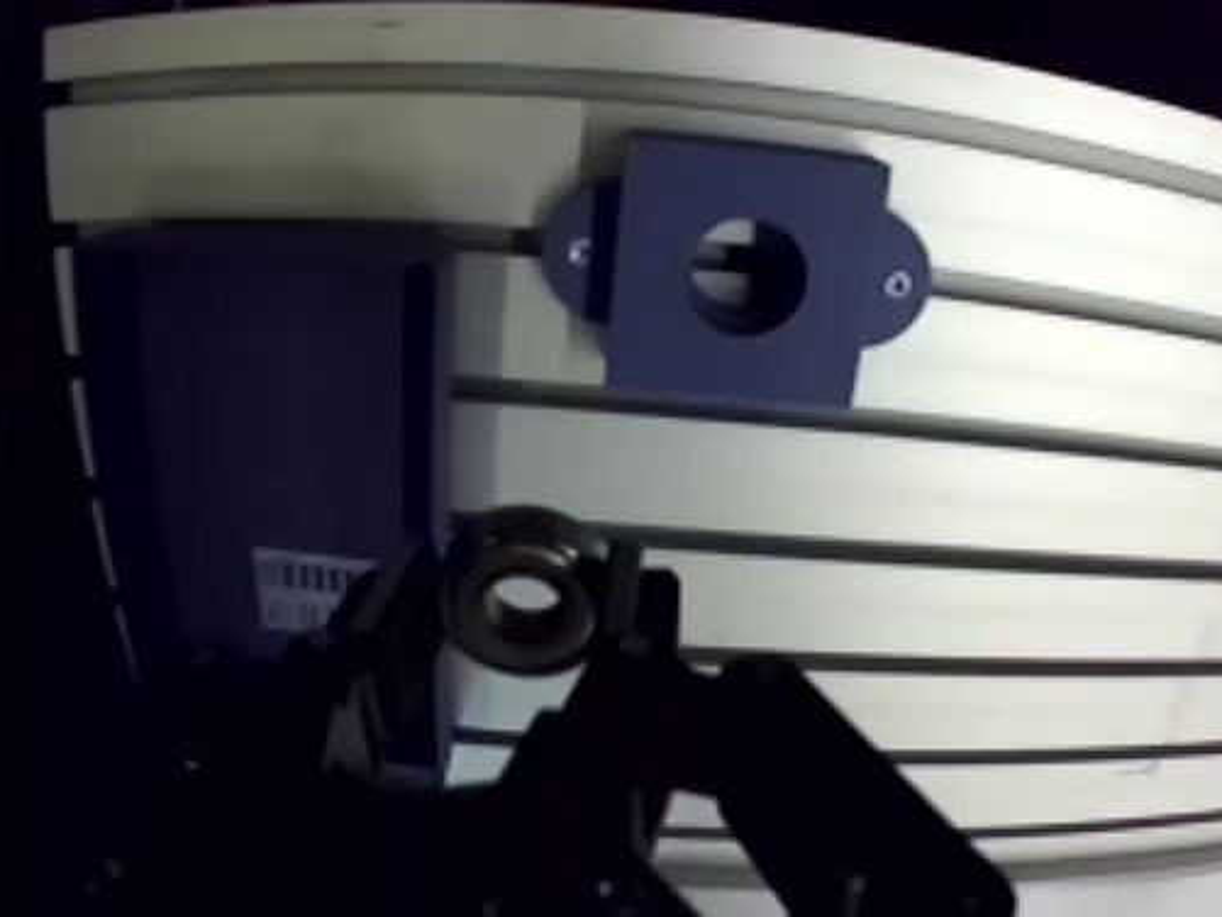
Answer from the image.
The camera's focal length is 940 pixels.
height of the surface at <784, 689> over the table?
Approx. 0.189 meters

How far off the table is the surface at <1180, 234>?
Approx. 0.000 meters

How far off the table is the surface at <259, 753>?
Approx. 0.207 meters

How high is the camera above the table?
Approx. 0.284 meters

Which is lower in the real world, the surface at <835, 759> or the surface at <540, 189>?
The surface at <540, 189>

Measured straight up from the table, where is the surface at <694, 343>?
Approx. 0.026 meters

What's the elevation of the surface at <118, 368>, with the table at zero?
Approx. 0.016 meters

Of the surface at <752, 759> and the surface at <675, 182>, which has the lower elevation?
The surface at <675, 182>

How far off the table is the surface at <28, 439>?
Approx. 0.019 meters

